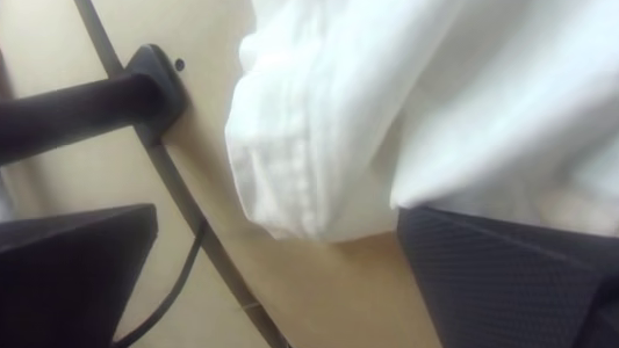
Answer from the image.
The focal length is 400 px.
### How far is the spot at (506, 156) from where the picture was taken? No need to be exact.
4 in

### Would you say the spot at (70, 151) sits under 20 in away from the camera? (yes/no)
yes

### what depth is the spot at (365, 253) at
No need to be exact.
7 in

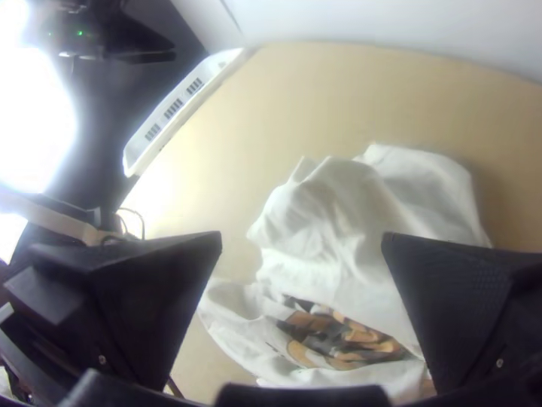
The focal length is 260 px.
### How far is the spot at (159, 252) from where the picture was taken? No need to be exact.
3 in

### Would you say the spot at (340, 56) sits under 9 in away from the camera? (yes/no)
no

### what depth is the spot at (171, 125) at
No need to be exact.
27 in

